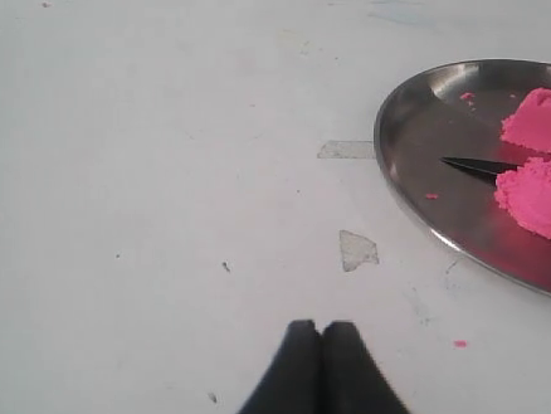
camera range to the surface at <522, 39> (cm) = 56
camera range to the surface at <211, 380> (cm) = 27
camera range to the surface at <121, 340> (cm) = 28
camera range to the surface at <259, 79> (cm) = 48
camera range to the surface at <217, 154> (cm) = 40
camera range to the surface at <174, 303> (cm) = 30
